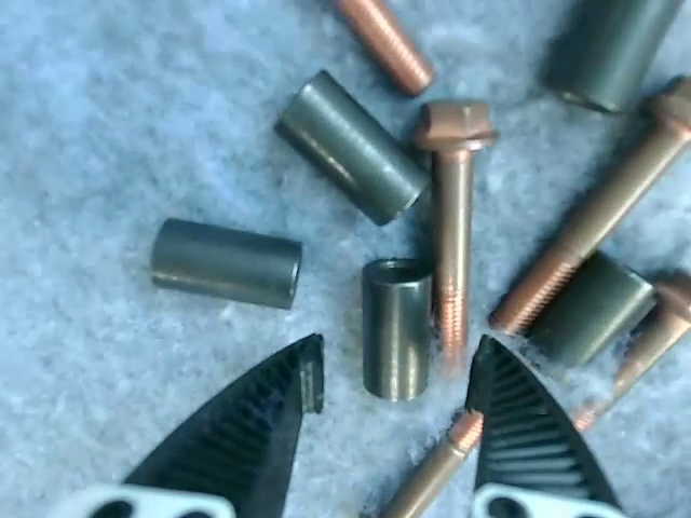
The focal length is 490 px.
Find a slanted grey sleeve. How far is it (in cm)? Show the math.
Position in the image: (352, 145)
Endpoints: (295, 95), (408, 207)
Span in pixels = sqrt((408 - 295)^2 + (207 - 95)^2) = 159 px
Physical span: about 3.4 cm
Distance from the camera = focal length * physical span / span in pixels = 490 * 3.4 / 159 = 10.5 cm
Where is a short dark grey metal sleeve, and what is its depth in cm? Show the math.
Position in the image: (396, 327)
Endpoints: (396, 258), (396, 400)
Span in pixels = 400 - 258 = 142 px
Physical span: about 3.8 cm
Distance from the camera = focal length * physical span / span in pixels = 490 * 3.8 / 142 = 13.1 cm
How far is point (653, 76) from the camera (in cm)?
11.5
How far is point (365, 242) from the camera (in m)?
0.128
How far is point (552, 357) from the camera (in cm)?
12.7
